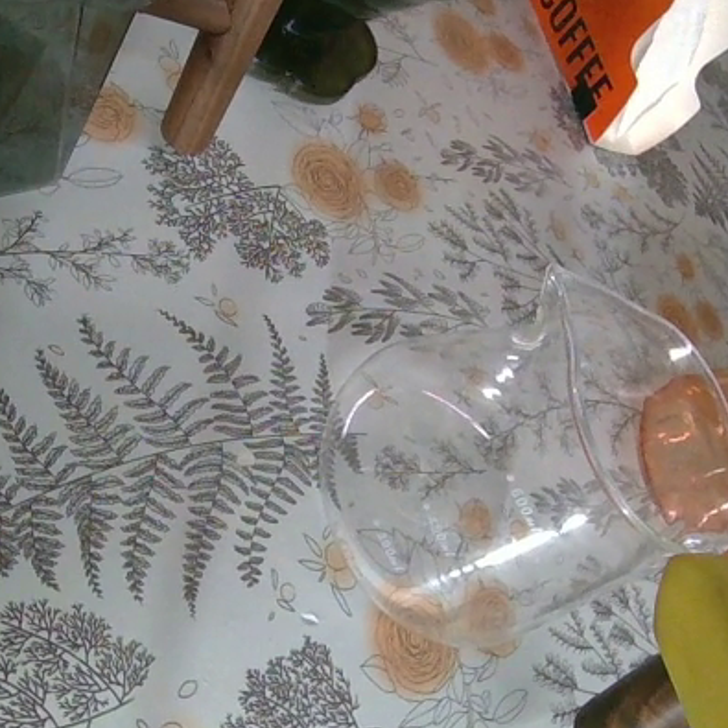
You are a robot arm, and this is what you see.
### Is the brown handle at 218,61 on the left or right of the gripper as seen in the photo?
left

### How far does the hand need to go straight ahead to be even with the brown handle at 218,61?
roughly 17.8 centimeters

